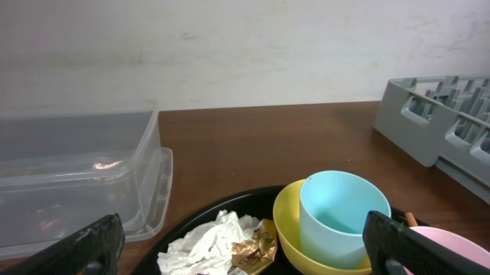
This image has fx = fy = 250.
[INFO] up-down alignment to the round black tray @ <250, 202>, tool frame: Down by 0.150 m
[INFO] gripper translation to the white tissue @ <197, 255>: Left by 0.044 m, down by 0.129 m, forward by 0.089 m
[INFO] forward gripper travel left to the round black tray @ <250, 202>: 0.188 m
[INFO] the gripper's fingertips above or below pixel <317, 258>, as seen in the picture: Above
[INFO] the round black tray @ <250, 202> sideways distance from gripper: Right by 0.007 m
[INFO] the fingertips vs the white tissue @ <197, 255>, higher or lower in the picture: Higher
